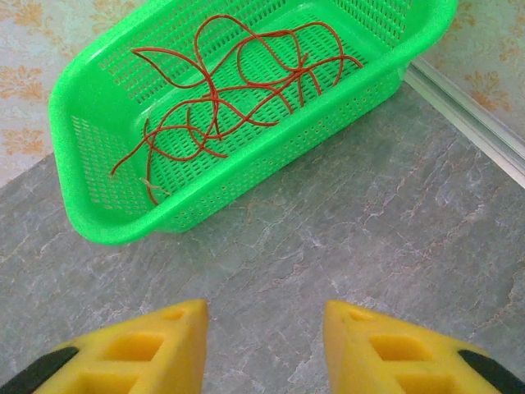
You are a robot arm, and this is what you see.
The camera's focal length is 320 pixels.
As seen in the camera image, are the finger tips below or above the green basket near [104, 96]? below
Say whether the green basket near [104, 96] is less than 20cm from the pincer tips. nope
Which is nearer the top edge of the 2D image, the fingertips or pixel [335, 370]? the fingertips
